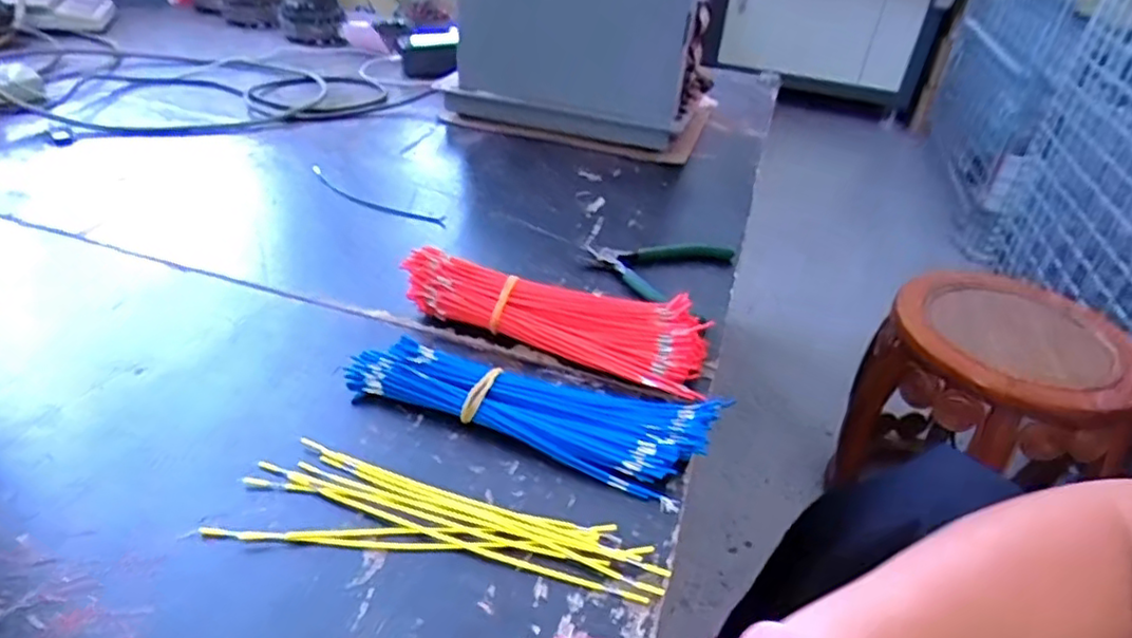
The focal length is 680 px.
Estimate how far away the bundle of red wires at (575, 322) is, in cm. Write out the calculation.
Opposite edges: (405, 257), (707, 356)
Real span ≈ 25.9 cm
Apparent span = √((707 − 405)² + (356 − 257)²) = 318 px
Depth = focal length × real span / apparent span = 680 × 25.9 / 318 = 55.4 cm
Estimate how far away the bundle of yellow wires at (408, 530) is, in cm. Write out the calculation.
Opposite edges: (205, 527), (663, 597)
Real span ≈ 28.0 cm
Apparent span = √((663 − 205)² + (597 − 527)²) = 463 px
Depth = focal length × real span / apparent span = 680 × 28.0 / 463 = 41.1 cm
